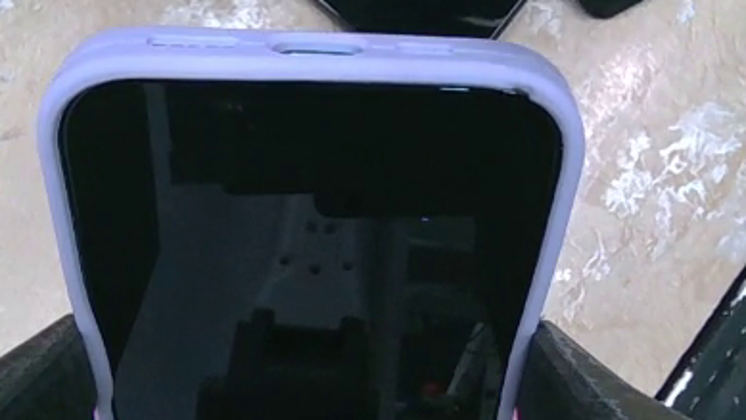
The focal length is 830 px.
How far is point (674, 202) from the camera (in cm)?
28.5
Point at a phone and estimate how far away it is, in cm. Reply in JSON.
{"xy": [315, 181], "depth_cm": 11.2}
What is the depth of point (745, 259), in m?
0.29
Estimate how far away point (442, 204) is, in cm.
11.5
